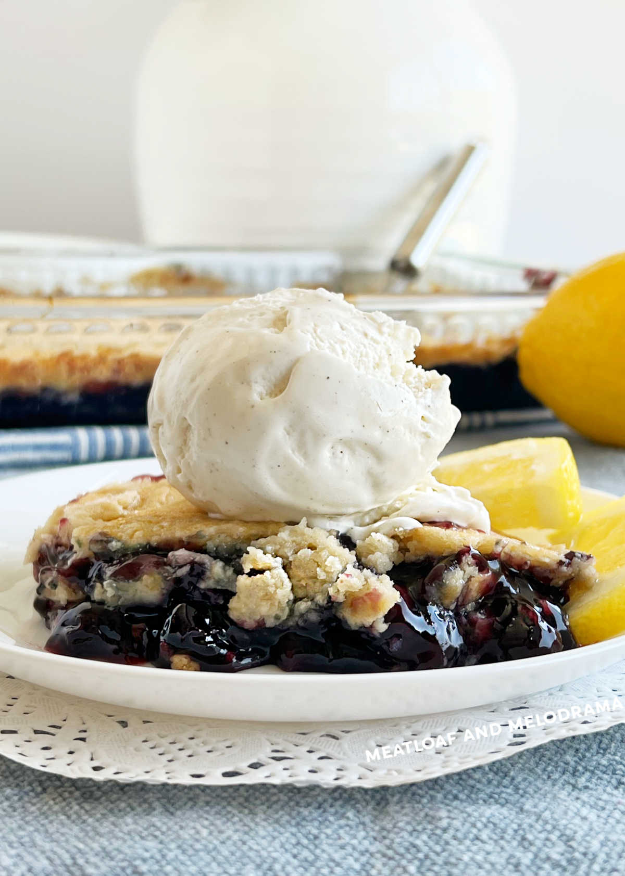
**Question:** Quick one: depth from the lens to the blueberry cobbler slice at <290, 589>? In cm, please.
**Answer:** Estimated at 27.8 centimetres.

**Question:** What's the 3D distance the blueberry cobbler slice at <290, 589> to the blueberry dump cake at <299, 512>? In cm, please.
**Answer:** About 2.6 centimetres apart.

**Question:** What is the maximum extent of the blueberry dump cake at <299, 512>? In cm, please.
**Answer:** close to 10.7 centimetres

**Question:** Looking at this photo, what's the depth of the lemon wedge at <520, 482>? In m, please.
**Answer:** That's 0.345 metres.

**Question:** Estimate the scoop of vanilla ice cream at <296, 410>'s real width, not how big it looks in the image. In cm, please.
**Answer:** 6.2 centimetres

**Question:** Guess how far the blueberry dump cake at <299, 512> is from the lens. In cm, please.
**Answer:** It's 30.0 centimetres away.

